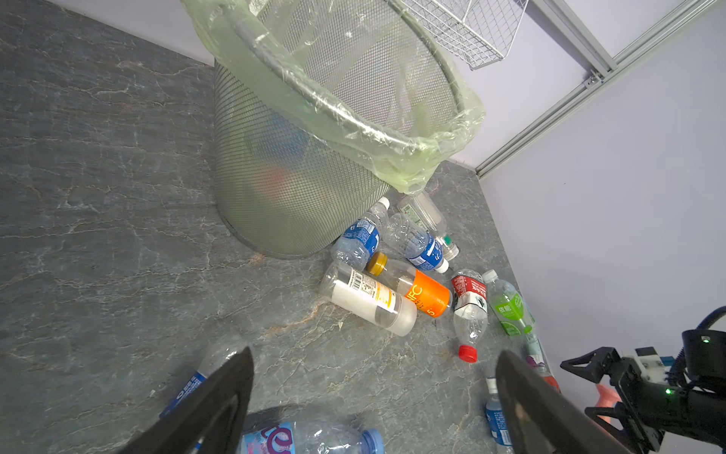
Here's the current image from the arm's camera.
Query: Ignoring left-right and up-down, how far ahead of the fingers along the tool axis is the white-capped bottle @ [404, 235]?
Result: about 352 mm
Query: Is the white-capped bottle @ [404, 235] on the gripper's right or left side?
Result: right
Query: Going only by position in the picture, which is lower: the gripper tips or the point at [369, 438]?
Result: the point at [369, 438]
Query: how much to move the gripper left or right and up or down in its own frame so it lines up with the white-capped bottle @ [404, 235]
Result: right by 74 mm; down by 144 mm
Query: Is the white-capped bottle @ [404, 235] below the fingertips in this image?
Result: no
